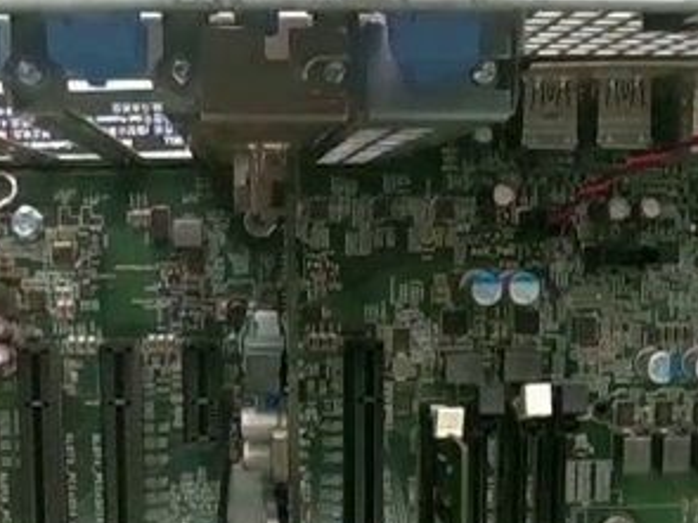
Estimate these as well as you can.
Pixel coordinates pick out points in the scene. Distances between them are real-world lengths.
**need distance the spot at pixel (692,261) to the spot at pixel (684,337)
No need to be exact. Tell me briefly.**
I get 2 cm.

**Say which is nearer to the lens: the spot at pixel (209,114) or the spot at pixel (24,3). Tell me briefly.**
Looks like the spot at pixel (24,3).

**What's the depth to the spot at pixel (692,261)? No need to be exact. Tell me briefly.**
The camera is 25 cm from the spot at pixel (692,261).

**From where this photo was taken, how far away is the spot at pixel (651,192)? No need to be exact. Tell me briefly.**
Estimated at 24 cm.

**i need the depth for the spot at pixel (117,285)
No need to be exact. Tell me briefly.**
It's 23 cm away.

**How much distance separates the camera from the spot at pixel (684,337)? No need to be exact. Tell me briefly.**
Close to 25 cm.

